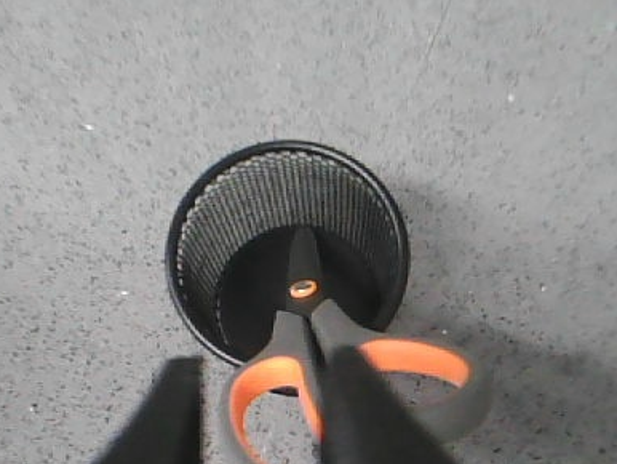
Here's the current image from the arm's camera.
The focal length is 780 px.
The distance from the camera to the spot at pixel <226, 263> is 363 mm.
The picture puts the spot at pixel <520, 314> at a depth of 369 mm.
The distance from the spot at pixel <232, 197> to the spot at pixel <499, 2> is 204 mm.
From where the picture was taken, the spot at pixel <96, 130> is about 413 mm away.
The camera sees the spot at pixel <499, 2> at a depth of 424 mm.
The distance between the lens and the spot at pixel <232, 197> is 317 mm.
